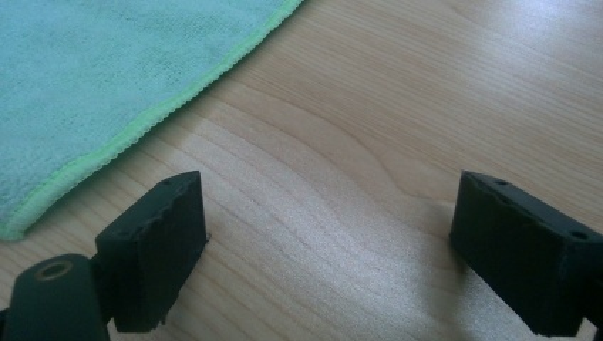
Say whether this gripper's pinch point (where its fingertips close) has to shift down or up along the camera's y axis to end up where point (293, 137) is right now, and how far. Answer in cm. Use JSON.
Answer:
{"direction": "up", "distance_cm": 1.9}

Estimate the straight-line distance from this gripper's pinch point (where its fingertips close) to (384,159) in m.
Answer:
0.025

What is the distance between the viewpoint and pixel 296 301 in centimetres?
9.2

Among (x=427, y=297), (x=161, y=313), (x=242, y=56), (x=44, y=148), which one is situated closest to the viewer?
(x=161, y=313)

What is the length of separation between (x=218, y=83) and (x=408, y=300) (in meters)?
0.111

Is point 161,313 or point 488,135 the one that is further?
point 488,135

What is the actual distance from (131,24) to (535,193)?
18.9 cm

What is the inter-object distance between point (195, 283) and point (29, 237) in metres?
0.059

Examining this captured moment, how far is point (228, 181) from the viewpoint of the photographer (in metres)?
0.111

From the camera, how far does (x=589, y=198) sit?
0.354 feet

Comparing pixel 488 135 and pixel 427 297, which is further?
pixel 488 135

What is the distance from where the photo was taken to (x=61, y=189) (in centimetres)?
10.5

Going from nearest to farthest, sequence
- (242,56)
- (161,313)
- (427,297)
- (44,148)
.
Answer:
(161,313) < (427,297) < (44,148) < (242,56)

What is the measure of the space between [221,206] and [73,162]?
5.5cm

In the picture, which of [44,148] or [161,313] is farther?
[44,148]

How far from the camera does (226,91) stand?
131mm

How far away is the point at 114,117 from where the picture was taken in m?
0.124

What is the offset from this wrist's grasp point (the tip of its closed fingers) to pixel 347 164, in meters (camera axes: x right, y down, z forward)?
(0.008, -0.009, 0.002)

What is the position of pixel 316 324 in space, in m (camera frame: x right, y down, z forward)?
(0.004, 0.045, 0.089)

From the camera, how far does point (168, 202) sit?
71 millimetres

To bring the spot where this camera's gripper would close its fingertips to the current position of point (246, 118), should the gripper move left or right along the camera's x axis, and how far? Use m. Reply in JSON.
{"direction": "left", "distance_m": 0.031}

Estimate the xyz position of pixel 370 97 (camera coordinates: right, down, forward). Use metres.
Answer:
(0.029, -0.031, 0.130)

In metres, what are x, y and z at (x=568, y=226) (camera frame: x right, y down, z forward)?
(0.053, 0.011, 0.060)

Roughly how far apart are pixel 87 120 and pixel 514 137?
0.169 metres

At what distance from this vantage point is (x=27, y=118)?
12.1 centimetres

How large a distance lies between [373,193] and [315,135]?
0.032 meters

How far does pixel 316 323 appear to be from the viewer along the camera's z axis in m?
0.090
